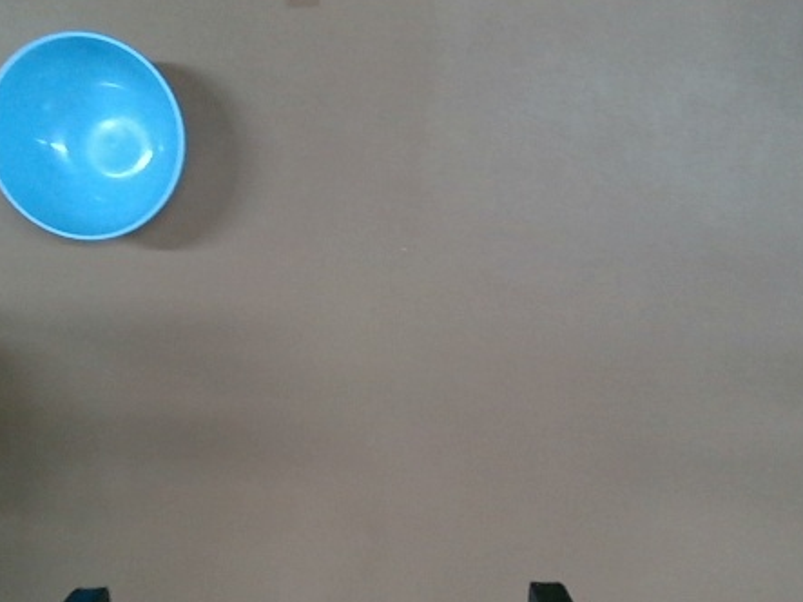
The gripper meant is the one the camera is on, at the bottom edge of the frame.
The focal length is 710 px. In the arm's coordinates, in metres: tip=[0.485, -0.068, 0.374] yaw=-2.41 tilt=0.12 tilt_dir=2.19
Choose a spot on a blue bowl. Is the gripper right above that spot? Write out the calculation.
Blue bowl: at (82, 116)
Where the gripper would land: (360, 308)
Gap right in the picture ≈ -0.196 m
Gap up in the picture ≈ 0.147 m
Picture right, in the arm's axes = (cos(yaw), sin(yaw)) = (cos(-2.41), sin(-2.41)) = (-0.744, -0.668)
Picture up, in the arm's axes = (-sin(yaw), cos(yaw)) = (0.668, -0.744)
Move = gap right * picture right + gap up * picture up = -0.196 * (-0.744, -0.668) + 0.147 * (0.668, -0.744) = (0.244, 0.022) m
Goal = tip + move = (0.485, -0.068) + (0.244, 0.022) = (0.729, -0.046) m
Length of the move = sqrt(0.244^2 + 0.022^2) = 0.245 m
Lined up (within 0.02 m)? 0.245 >= 0.02, so no
